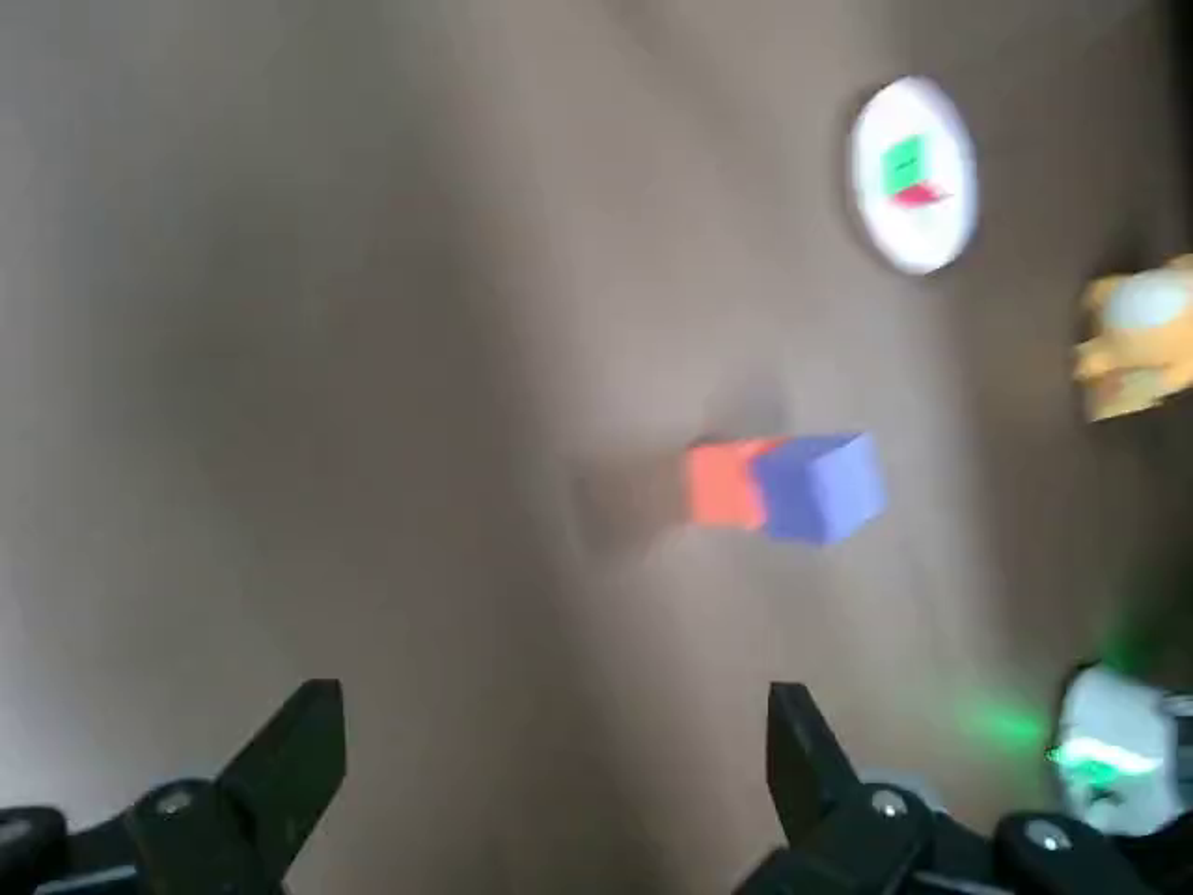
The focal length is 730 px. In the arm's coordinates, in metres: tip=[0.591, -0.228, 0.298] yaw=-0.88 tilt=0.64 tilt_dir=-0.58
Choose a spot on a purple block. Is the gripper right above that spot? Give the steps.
Purple block: pixel (822, 489)
Where the gripper would land: (283, 573)
Offset right in the picture: about 0.307 m
Offset up in the picture: about 0.046 m
Picture right, in the arm's axes = (cos(yaw), sin(yaw)) = (cos(-0.88), sin(-0.88)) = (0.637, -0.771)
Picture up, in the arm's axes = (-sin(yaw), cos(yaw)) = (0.771, 0.637)
Move = offset right * picture right + offset up * picture up = 0.307 * (0.637, -0.771) + 0.046 * (0.771, 0.637) = (0.231, -0.207) m
New position = tip + move = (0.591, -0.228) + (0.231, -0.207) = (0.822, -0.435) m
Distance to move = sqrt(0.231^2 + (-0.207)^2) = 0.310 m
Lined up (within 0.02 m)? 0.310 >= 0.02, so no
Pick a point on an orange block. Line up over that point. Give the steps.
Orange block: pixel (722, 489)
Where the gripper would land: (283, 573)
Offset right in the picture: about 0.298 m
Offset up in the picture: about 0.047 m
Picture right, in the arm's axes = (cos(yaw), sin(yaw)) = (cos(-0.88), sin(-0.88)) = (0.637, -0.771)
Picture up, in the arm's axes = (-sin(yaw), cos(yaw)) = (0.771, 0.637)
Move = offset right * picture right + offset up * picture up = 0.298 * (0.637, -0.771) + 0.047 * (0.771, 0.637) = (0.226, -0.200) m
New position = tip + move = (0.591, -0.228) + (0.226, -0.200) = (0.817, -0.428) m
Distance to move = sqrt(0.226^2 + (-0.200)^2) = 0.302 m
Lined up before moving (within 0.02 m)? 0.302 >= 0.02, so no
